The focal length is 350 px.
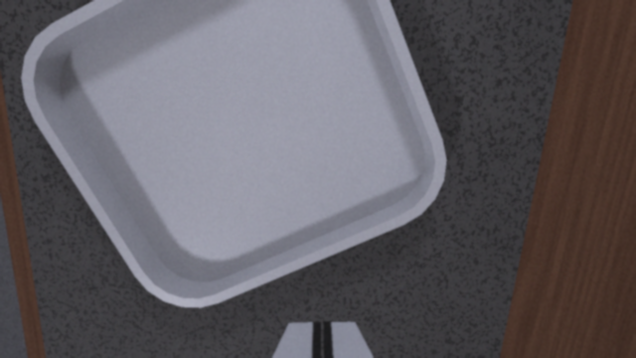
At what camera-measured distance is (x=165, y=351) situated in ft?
0.828

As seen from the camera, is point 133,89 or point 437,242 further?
point 437,242

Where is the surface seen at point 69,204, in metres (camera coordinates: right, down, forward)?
(-0.160, 0.016, 0.226)

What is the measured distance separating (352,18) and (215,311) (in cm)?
20.9

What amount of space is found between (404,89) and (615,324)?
0.752ft

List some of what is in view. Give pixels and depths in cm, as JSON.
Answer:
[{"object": "tray", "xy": [236, 133], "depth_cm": 21.2}]

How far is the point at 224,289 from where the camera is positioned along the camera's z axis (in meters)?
0.216

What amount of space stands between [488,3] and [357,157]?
11.3 centimetres

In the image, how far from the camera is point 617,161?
221 mm

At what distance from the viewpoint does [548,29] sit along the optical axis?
20.0 centimetres

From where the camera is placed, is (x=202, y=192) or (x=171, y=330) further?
(x=171, y=330)

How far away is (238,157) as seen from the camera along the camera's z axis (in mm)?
215

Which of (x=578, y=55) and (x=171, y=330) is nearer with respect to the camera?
(x=578, y=55)

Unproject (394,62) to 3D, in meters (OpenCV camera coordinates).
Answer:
(0.042, -0.065, 0.196)

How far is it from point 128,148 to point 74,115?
0.118ft

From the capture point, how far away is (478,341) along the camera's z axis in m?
0.250

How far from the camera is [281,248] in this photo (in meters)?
0.230

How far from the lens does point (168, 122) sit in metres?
0.210
